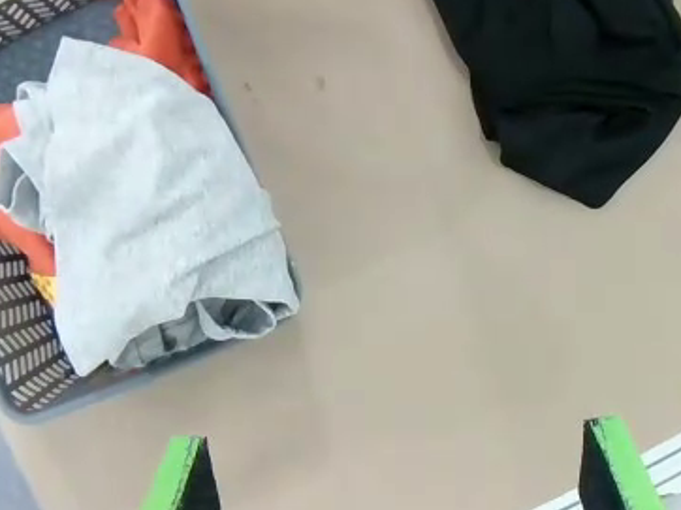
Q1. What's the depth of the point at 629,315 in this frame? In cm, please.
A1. 55.4 cm.

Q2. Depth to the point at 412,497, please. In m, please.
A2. Around 0.558 m.

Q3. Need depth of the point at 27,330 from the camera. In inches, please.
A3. Approximately 19.1 in.

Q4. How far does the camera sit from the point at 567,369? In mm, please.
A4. 554 mm from the camera.

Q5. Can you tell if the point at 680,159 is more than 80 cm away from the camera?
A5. No.

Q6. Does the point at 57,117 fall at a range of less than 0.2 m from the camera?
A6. No.

